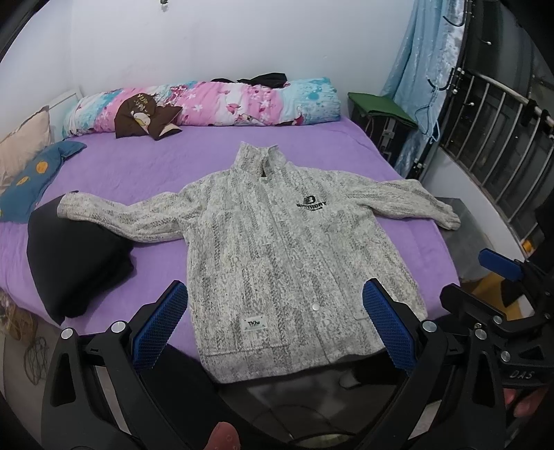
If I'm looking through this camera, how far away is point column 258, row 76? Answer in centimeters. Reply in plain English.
Measured from the camera, point column 258, row 76 is 119.8 centimeters away.
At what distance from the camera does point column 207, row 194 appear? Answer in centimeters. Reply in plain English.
Point column 207, row 194 lies at roughly 59.5 centimeters from the camera.
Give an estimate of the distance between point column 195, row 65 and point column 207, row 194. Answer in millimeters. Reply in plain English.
The distance from point column 195, row 65 to point column 207, row 194 is 1188 millimeters.
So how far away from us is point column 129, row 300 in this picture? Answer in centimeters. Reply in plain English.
The camera is separated from point column 129, row 300 by 39.5 centimeters.
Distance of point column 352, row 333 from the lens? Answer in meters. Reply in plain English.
Point column 352, row 333 appears at a camera distance of 0.374 meters.
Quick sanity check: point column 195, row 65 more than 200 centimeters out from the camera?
nope
